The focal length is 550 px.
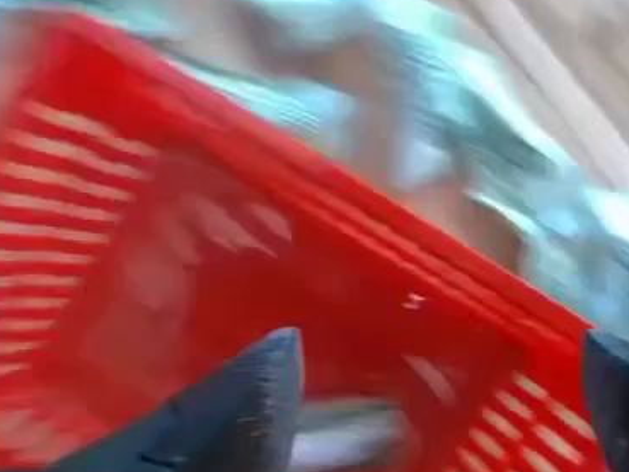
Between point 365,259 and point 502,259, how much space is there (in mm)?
43

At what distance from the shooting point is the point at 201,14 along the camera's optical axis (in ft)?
0.56

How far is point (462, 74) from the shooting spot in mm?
161

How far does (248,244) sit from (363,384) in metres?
0.06

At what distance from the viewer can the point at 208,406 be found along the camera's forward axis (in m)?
0.08

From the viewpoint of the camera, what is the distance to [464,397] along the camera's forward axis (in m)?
0.17

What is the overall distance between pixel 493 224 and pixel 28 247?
0.447 feet

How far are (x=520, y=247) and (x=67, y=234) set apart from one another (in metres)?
0.14

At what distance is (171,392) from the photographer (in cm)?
17.4

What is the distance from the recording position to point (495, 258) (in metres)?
0.17

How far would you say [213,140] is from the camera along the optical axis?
0.17 metres

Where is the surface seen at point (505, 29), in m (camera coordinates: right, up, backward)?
(0.059, 0.064, -0.166)

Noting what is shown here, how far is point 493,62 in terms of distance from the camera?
16.3cm

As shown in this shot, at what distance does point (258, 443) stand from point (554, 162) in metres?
0.13

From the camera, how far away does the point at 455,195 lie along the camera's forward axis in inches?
6.62

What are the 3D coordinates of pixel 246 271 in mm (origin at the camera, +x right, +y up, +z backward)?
(-20, -11, -170)

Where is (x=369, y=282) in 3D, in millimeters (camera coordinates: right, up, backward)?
(17, -14, -167)

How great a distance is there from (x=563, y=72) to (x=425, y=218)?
0.06m
